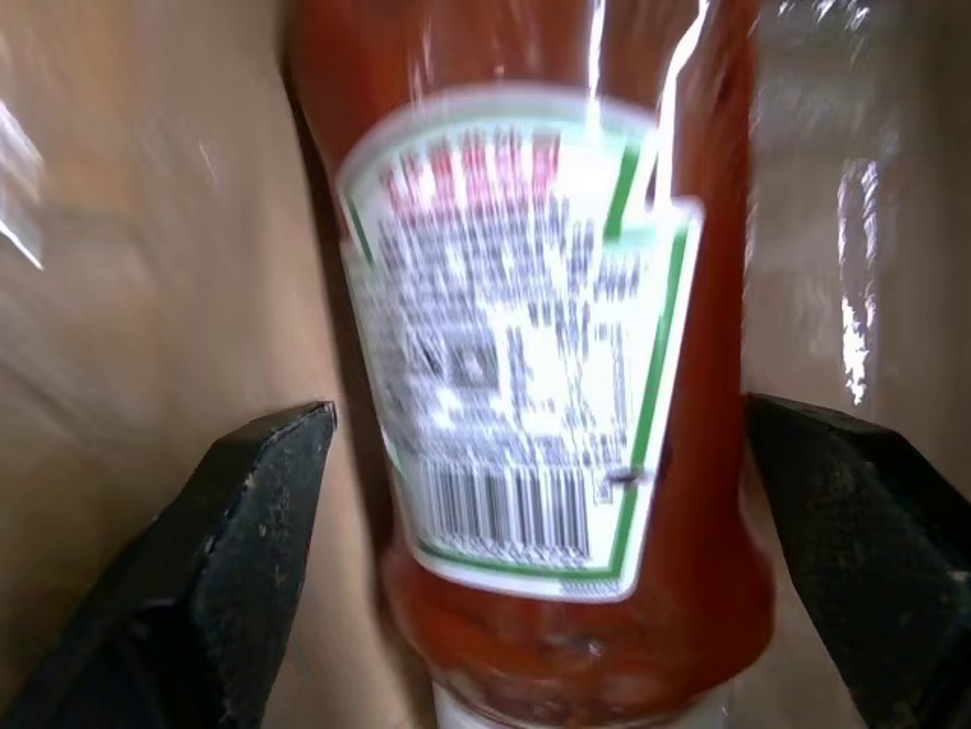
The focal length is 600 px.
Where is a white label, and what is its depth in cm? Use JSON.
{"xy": [521, 284], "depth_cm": 7.0}
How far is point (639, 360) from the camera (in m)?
0.073
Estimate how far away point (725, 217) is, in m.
0.073
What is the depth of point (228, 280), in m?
0.095
